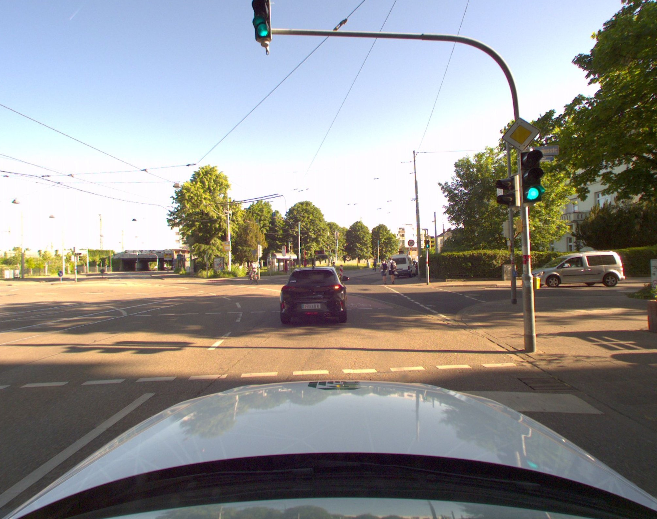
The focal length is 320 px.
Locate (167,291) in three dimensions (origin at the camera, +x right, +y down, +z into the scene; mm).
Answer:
(-9950, 1962, 19512)

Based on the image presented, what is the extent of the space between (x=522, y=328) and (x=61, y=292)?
24248 millimetres

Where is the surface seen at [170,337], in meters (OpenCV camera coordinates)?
(-3.33, 1.62, 6.67)

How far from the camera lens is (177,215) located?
138 feet

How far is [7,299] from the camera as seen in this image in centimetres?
1673

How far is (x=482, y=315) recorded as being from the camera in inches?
337

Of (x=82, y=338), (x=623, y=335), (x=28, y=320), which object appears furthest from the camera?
(x=28, y=320)

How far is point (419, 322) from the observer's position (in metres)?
7.86

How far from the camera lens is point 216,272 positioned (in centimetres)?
4032

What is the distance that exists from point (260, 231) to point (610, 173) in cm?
4263

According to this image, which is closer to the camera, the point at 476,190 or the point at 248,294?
the point at 248,294

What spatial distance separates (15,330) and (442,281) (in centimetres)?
2040

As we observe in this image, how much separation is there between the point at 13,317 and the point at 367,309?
11.4 metres

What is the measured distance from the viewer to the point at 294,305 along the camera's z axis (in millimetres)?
7595

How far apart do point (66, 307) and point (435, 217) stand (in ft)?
131

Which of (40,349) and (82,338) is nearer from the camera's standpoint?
(40,349)

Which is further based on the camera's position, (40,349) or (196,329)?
(196,329)

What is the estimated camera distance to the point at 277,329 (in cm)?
739

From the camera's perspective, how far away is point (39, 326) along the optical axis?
835 cm

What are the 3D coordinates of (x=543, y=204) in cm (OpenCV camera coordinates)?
(1548, -388, 2277)

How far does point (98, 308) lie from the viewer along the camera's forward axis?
11797mm

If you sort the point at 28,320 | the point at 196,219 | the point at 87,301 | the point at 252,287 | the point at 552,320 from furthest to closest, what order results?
the point at 196,219
the point at 252,287
the point at 87,301
the point at 28,320
the point at 552,320

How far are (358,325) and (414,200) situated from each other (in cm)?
2145
